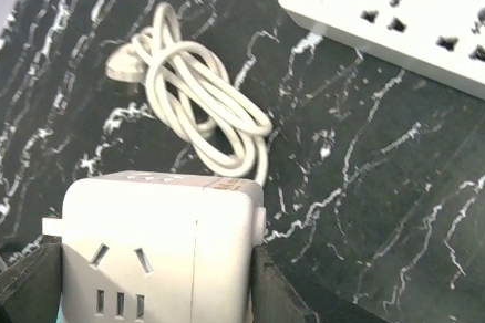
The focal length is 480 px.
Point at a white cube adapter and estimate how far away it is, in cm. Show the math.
Location: (162, 232)
Edges: (63, 256), (248, 280)
Size in pixels = √((248 − 63)² + (280 − 256)²) = 187 px
Physical size ≈ 5.5 cm
Distance from the camera = focal length × physical size ÷ size in pixels = 480 × 5.5 ÷ 187 = 14.1 cm
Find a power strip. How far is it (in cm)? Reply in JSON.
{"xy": [455, 28], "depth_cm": 26.0}
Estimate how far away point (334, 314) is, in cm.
8.8
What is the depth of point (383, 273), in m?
0.29
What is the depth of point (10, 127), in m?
0.55
